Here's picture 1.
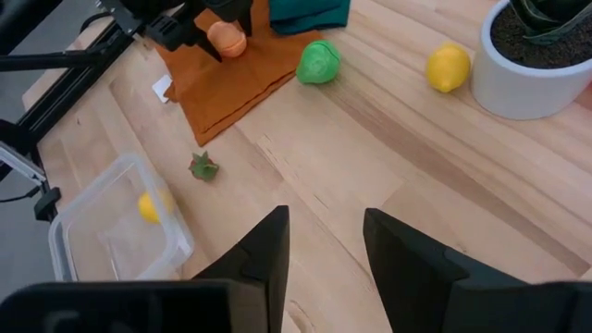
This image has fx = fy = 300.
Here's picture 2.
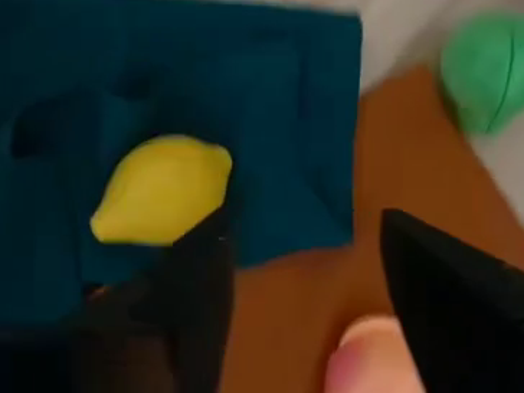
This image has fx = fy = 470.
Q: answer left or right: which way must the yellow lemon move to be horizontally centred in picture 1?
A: left
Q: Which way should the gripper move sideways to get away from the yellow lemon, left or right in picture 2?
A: right
